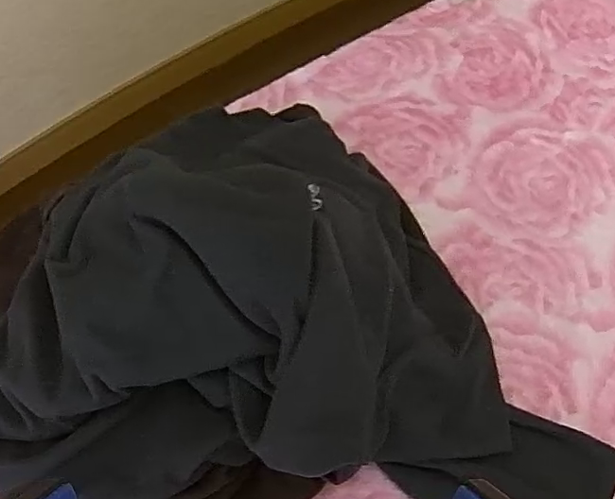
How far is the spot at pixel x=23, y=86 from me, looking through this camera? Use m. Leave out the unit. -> 1.300
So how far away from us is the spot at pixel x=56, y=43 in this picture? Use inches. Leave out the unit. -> 50.6
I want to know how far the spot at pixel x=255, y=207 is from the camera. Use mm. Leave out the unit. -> 390
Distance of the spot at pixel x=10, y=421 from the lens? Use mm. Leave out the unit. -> 405
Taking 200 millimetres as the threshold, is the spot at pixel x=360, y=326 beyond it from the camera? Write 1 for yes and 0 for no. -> 1
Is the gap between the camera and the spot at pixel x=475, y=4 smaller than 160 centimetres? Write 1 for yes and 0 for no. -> 1
